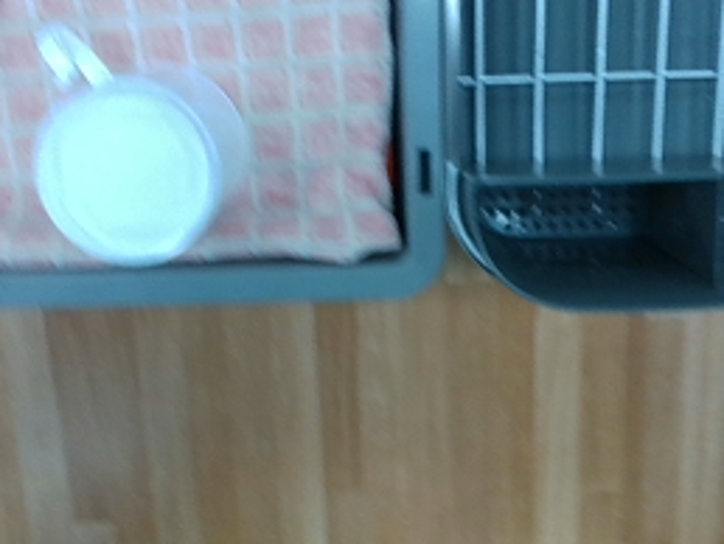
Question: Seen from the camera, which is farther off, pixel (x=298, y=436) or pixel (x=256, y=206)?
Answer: pixel (x=298, y=436)

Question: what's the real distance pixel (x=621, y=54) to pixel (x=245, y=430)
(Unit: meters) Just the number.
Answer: 0.309

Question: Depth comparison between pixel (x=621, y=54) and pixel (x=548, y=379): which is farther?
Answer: pixel (x=548, y=379)

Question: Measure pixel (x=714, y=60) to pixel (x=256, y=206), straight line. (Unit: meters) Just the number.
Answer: 0.244

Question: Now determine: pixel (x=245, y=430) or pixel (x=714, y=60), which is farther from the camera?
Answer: pixel (x=245, y=430)

